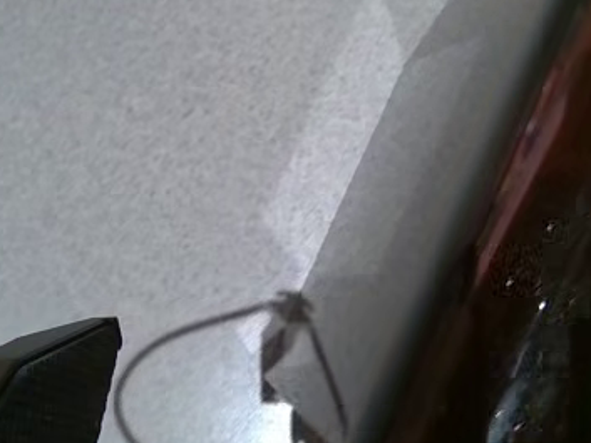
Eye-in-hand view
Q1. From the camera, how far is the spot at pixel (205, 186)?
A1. about 52.4 centimetres

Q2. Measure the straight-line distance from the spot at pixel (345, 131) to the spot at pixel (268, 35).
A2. about 10.4 centimetres

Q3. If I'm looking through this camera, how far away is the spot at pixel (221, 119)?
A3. about 53.6 centimetres

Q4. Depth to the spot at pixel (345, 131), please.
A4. about 52.6 centimetres

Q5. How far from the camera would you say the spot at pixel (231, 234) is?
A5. about 51.3 centimetres

